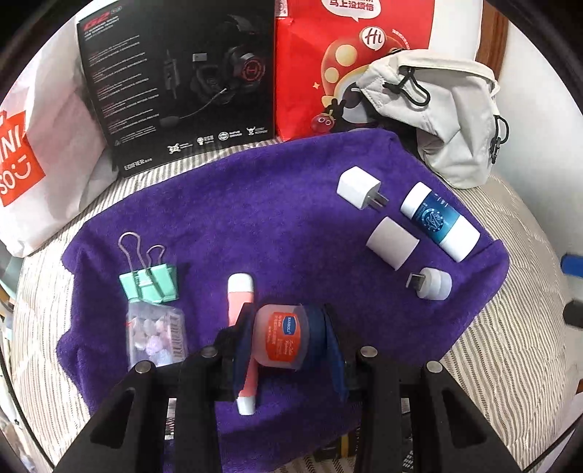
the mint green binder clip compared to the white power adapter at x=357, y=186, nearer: mint green binder clip
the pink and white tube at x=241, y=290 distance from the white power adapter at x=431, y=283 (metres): 0.130
